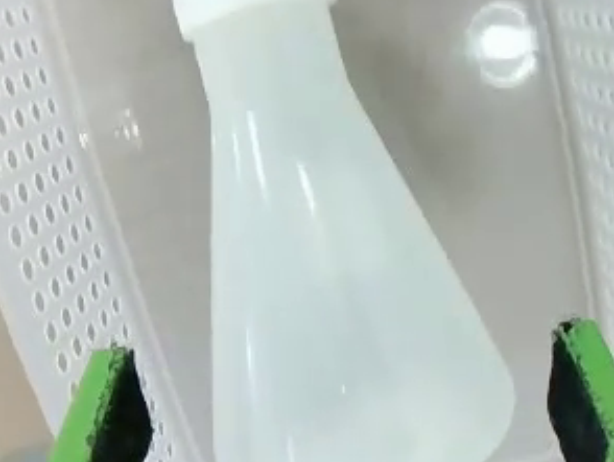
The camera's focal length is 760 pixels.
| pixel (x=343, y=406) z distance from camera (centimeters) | 22 |
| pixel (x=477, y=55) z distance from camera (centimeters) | 26 |
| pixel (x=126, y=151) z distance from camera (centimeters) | 29 |
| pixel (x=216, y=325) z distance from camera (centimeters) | 23 |
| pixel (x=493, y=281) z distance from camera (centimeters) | 29 |
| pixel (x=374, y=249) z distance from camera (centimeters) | 22 |
